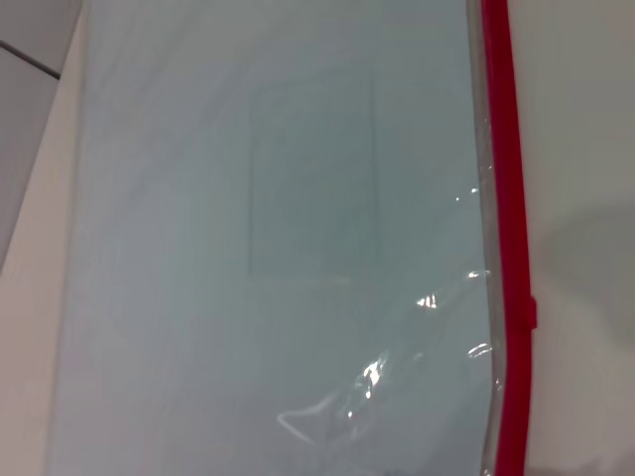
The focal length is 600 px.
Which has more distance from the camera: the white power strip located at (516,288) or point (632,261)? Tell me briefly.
I'd need a view that shows the white power strip, and this one doesn't.
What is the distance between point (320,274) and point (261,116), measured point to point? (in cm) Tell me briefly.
8.6 centimetres
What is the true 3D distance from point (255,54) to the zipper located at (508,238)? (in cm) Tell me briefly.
Around 15.5 centimetres, point to point.
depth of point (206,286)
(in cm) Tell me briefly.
Its depth is about 28.6 centimetres.
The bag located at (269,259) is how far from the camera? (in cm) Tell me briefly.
The bag located at (269,259) sits about 27.4 centimetres away.
